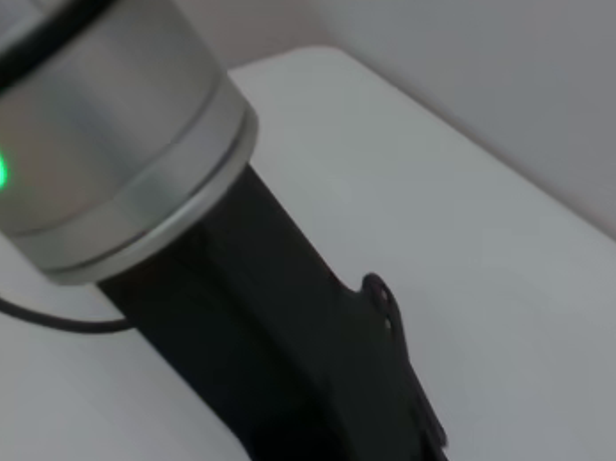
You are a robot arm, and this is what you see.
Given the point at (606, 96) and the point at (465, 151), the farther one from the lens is the point at (465, 151).
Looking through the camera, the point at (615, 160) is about fifty-eight centimetres away.
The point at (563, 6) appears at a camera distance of fifty-six centimetres.
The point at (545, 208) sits sixty-three centimetres from the camera.
